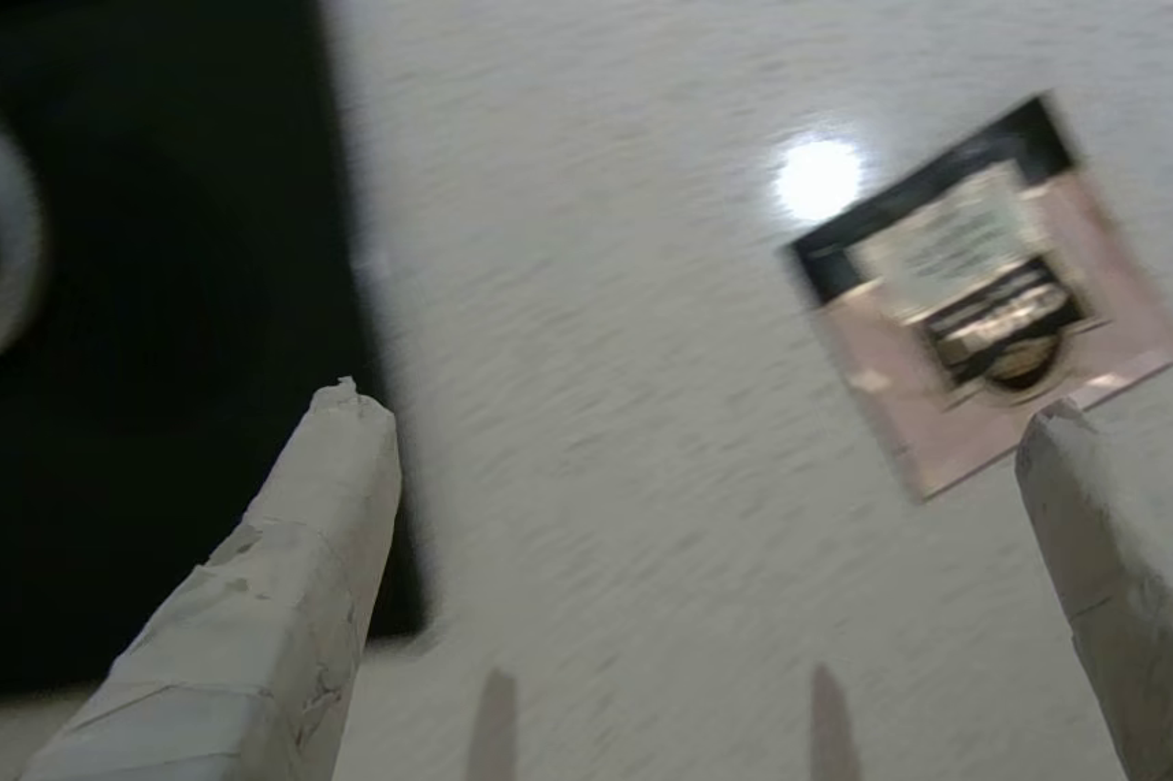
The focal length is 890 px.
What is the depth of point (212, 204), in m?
0.289
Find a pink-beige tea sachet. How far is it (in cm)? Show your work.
Location: (982, 293)
Endpoints: (844, 380), (1116, 222)
Size in the image = √((1116 − 844)² + (380 − 222)²) = 315 px
Real size ≈ 9.4 cm
Distance = focal length × real size / size in the image = 890 × 9.4 / 315 = 26.6 cm
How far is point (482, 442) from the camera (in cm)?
28.7
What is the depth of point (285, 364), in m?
0.287
